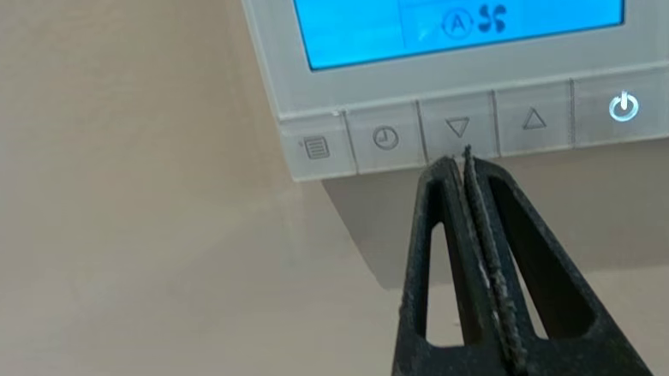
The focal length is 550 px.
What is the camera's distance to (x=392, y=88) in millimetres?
114

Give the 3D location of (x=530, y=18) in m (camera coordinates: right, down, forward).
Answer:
(0.038, -0.033, 0.104)

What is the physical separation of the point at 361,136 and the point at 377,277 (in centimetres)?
5.1

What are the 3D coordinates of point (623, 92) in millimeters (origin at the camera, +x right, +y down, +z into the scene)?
(58, -19, 106)

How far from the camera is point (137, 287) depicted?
0.172m

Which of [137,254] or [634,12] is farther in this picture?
[137,254]

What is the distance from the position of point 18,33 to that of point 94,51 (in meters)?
0.019

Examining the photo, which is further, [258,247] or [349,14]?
[258,247]

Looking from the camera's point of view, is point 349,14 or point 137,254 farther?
point 137,254

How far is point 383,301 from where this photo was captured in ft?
0.521

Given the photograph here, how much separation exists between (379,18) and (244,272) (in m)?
0.086

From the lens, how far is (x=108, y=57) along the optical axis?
14.0 cm

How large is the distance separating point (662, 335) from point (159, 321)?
0.495ft

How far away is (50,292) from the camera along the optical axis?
0.585 ft

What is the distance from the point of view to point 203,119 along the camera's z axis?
0.143 m

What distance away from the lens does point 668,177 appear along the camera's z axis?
0.419ft

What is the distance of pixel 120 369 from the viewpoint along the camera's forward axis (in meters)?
0.190

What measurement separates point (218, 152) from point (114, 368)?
93mm

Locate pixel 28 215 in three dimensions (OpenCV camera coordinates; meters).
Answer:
(-0.086, 0.008, 0.166)

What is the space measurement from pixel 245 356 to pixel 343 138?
0.300ft

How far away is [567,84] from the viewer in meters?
0.107
